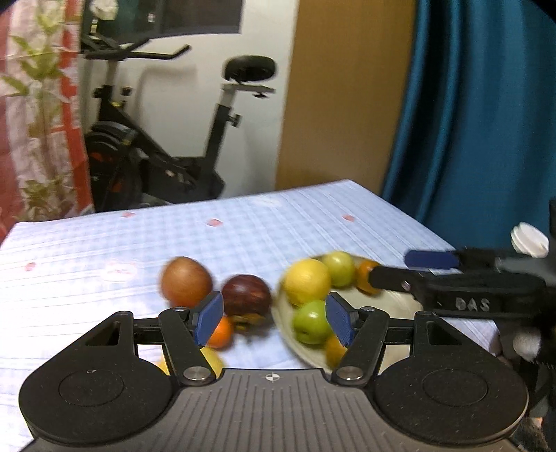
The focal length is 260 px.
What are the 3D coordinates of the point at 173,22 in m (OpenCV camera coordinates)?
(-0.549, -1.165, 0.988)

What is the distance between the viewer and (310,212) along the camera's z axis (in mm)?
515

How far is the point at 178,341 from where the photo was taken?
0.249 ft

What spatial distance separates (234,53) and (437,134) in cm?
98.3

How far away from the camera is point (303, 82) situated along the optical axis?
575 mm

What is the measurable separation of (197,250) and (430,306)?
326mm

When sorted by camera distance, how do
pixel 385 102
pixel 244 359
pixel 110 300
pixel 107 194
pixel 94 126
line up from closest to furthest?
1. pixel 244 359
2. pixel 110 300
3. pixel 385 102
4. pixel 94 126
5. pixel 107 194

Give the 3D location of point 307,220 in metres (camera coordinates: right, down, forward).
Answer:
(0.064, -0.027, 0.488)

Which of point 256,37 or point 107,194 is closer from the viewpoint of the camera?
point 256,37

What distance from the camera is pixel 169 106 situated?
1.16m

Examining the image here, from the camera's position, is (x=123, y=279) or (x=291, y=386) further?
(x=123, y=279)

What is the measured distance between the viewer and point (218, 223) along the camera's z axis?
0.45m

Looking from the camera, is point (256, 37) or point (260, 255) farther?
point (256, 37)

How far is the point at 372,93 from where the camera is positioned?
573 millimetres

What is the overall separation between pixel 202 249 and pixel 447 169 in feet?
1.85

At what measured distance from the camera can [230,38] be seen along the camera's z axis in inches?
37.84

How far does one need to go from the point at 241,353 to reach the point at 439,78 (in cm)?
75.6

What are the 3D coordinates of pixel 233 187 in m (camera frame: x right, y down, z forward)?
(-0.219, -0.260, 1.388)

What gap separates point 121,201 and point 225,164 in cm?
57.6

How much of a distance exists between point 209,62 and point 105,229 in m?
1.04

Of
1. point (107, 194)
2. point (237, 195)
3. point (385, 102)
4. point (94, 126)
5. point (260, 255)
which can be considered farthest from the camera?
point (237, 195)

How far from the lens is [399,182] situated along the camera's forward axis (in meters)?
0.69

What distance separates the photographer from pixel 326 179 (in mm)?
723
